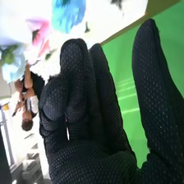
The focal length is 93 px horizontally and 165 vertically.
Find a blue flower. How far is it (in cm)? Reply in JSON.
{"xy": [68, 16], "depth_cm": 11.0}
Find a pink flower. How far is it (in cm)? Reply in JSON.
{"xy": [38, 34], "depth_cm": 14.4}
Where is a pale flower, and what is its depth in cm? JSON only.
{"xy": [14, 67], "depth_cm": 16.6}
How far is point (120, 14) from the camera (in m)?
0.219
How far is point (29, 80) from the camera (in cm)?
207.7
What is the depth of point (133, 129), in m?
1.202
